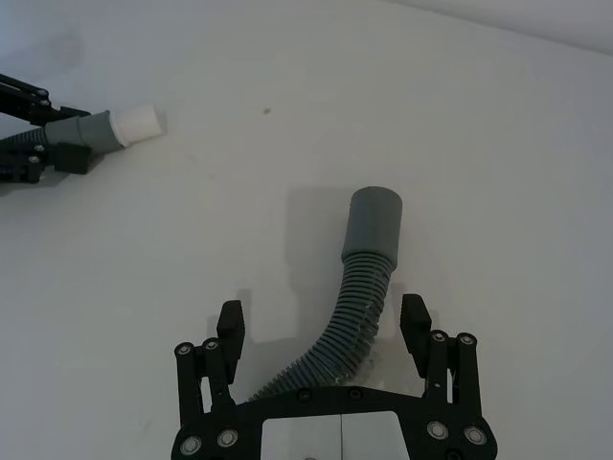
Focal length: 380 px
Prompt: In terms of distance to the camera, which is greater: the spot at pixel <517, 209> or the spot at pixel <543, 359>?
Response: the spot at pixel <517, 209>

Prompt: As seen in the photo, which lies farther from the camera: the spot at pixel <589, 322> or the spot at pixel <538, 56>?
Response: the spot at pixel <538, 56>

Prompt: For this image, is the spot at pixel <256, 21> less than 20 centimetres away from the camera? Reply YES or NO.
Response: NO

Prompt: From this vantage point, how far off is the spot at pixel <16, 303>, in centimetres? Roughly is fine. Spell it out.
Response: twenty centimetres

Prompt: What depth would a depth sensor at the camera report for the spot at pixel <276, 184>, in centimetres? Roughly is fine. Spell it out.
Response: twenty-three centimetres

